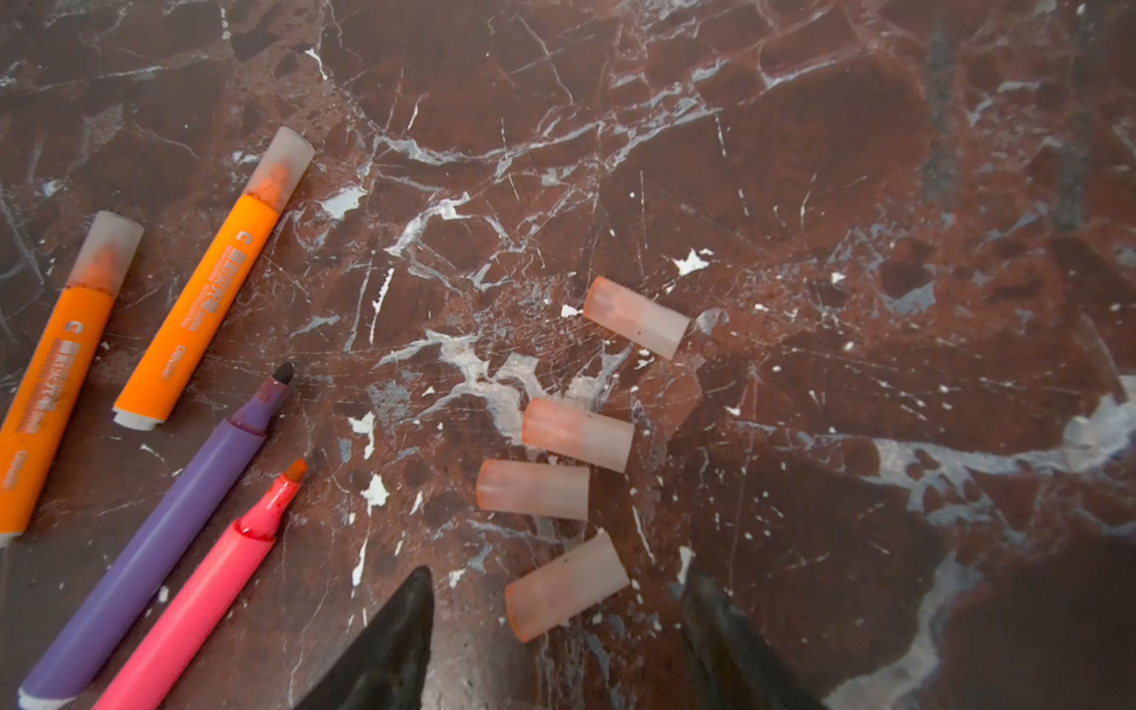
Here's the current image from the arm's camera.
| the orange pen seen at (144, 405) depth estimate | 153 millimeters. |
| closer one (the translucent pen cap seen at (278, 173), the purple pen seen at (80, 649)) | The purple pen. |
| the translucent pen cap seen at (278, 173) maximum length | 34 millimeters. |
